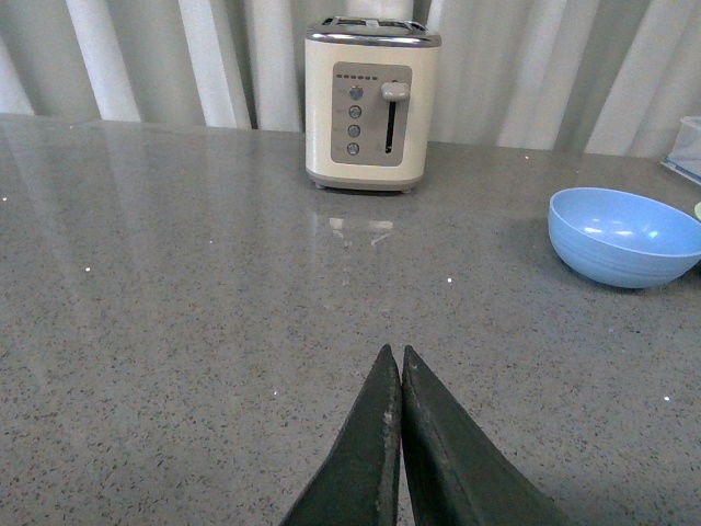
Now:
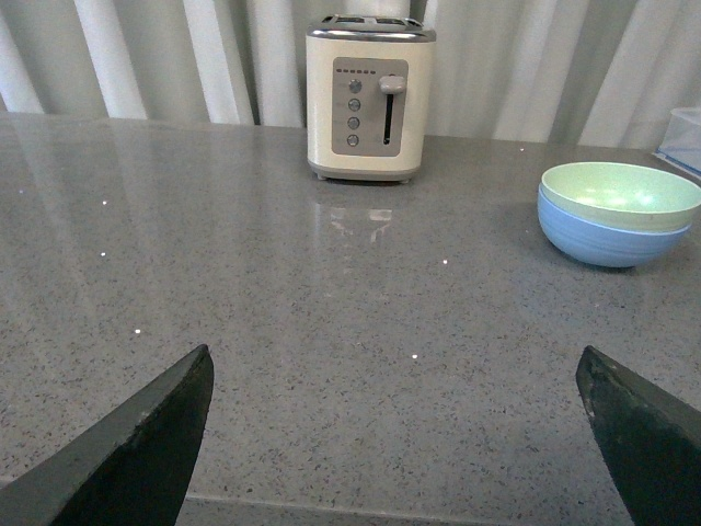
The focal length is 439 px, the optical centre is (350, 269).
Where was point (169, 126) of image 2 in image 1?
[163, 129]
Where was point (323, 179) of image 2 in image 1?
[322, 188]
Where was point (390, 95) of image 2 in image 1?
[393, 103]
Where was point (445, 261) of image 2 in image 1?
[449, 279]
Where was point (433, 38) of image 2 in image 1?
[438, 43]
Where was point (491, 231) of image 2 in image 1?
[497, 246]
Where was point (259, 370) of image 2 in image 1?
[250, 404]
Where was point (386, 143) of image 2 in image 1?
[387, 151]
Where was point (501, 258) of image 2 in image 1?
[508, 276]
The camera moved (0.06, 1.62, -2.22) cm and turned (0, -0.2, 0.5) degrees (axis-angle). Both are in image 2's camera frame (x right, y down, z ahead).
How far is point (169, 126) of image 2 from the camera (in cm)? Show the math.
Match in image 1: (163, 129)
Lens distortion: small
Corrected for the turn = (163, 129) rotated by (0, 0.2, -0.5) degrees = (164, 131)
Parallax in x = 164 - 169 = -5 px, too small to triangulate
Estimated depth: about 78.0 cm
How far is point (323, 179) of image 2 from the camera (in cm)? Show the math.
Match in image 1: (322, 188)
Lens distortion: small
Corrected for the turn = (322, 188) rotated by (0, 0.2, -0.5) degrees = (323, 188)
Parallax in y = 188 - 179 = 9 px, too small to triangulate
Estimated depth: about 58.4 cm
